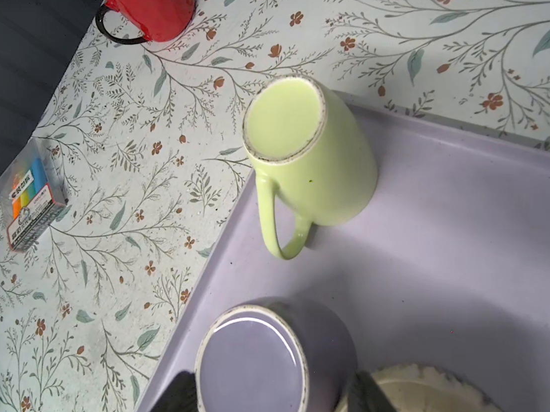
- Which horizontal direction in the frame leads the lilac tray at pixel 484,272 to the pale yellow-green mug at pixel 305,141? Return JSON.
- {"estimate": "left"}
- In camera depth, does carrying the lilac tray at pixel 484,272 to the dark handle at pixel 102,11 take it farther from the lens or closer to the lens? Return JSON.
- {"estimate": "farther"}
- Seen in the photo, is the lilac tray at pixel 484,272 positioned left or right of the dark handle at pixel 102,11? Return JSON.
- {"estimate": "right"}
- With respect to the image's vertical axis, is the dark handle at pixel 102,11 displaced down or up from the lilac tray at pixel 484,272? Return JSON.
- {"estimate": "up"}
- The pale yellow-green mug at pixel 305,141 won't move. To reach it, does the lilac tray at pixel 484,272 go up or down in the image? Return JSON.
- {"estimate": "up"}
